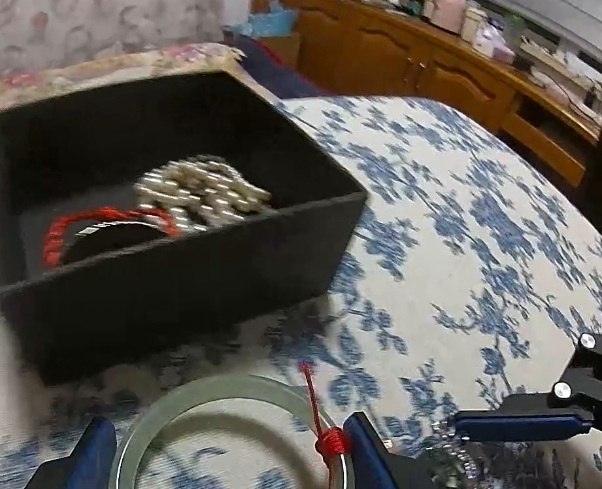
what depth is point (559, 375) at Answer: 183 mm
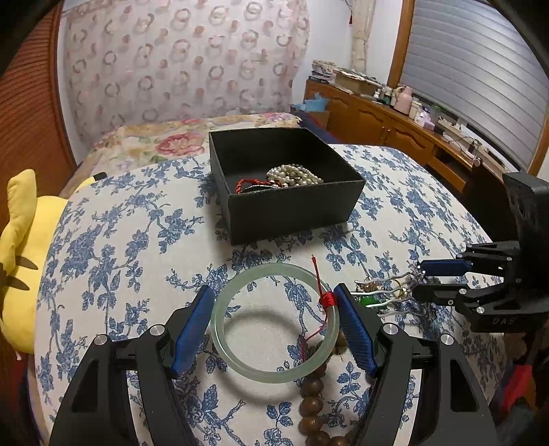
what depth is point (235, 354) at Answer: 124 mm
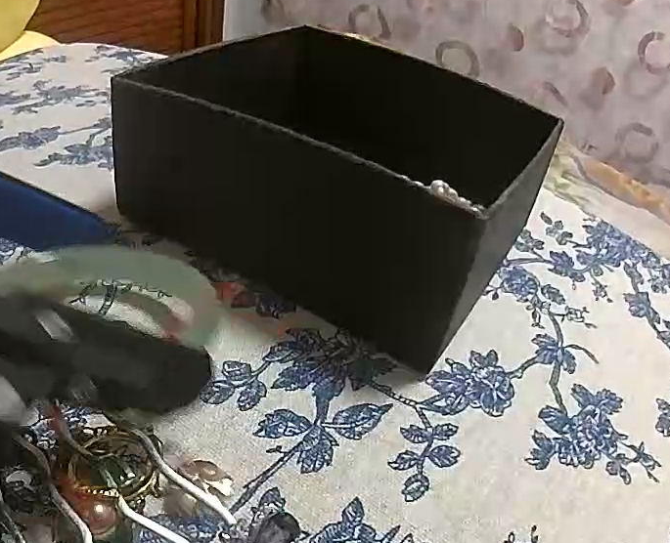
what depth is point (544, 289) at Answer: 238 mm
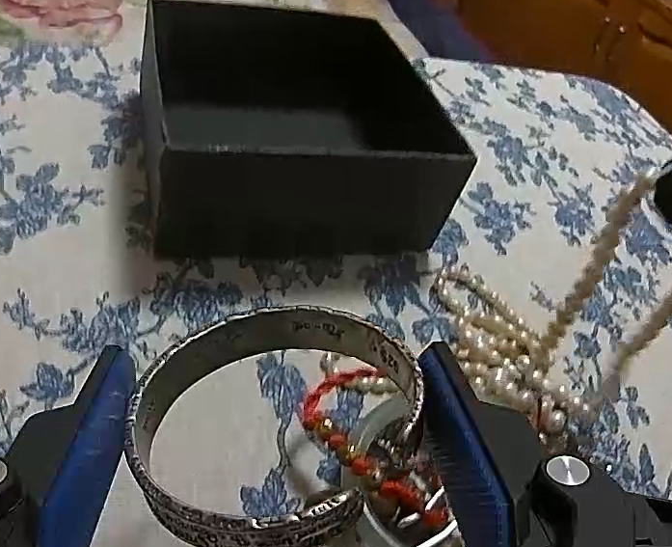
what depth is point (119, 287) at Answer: 216 mm
